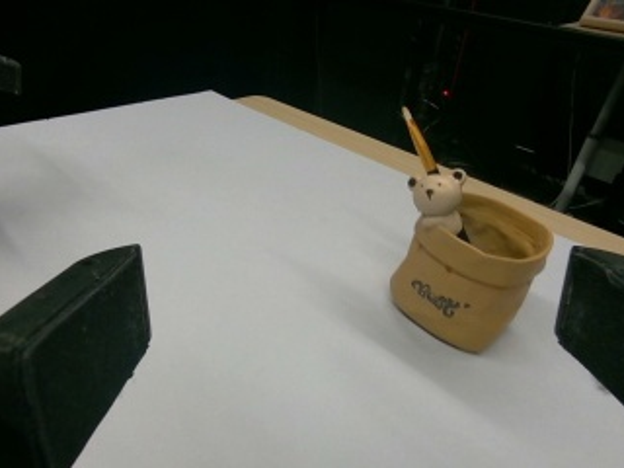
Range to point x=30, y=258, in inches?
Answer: 12.3
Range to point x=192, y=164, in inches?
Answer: 18.1
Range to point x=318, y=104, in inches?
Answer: 65.8
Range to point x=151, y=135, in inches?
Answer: 20.3
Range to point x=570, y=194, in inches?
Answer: 58.8
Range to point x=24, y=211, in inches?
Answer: 14.2
